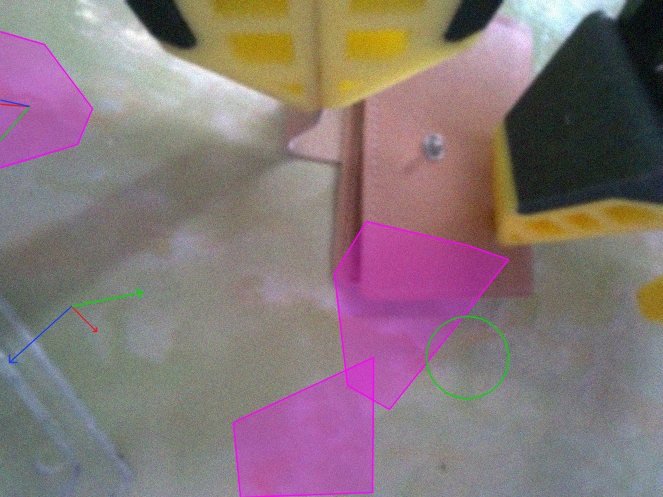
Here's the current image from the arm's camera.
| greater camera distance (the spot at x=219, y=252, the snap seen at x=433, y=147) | The snap seen at x=433, y=147. |
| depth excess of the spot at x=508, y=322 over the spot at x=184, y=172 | 4.1 cm. |
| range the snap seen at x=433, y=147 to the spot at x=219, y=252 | 8.2 cm. |
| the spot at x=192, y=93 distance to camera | 12.3 cm. |
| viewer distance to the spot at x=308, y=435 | 12.8 cm. |
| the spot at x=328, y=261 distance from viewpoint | 13.5 cm. |
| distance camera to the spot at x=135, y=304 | 11.3 cm. |
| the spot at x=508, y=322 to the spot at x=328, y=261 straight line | 8.1 cm. |
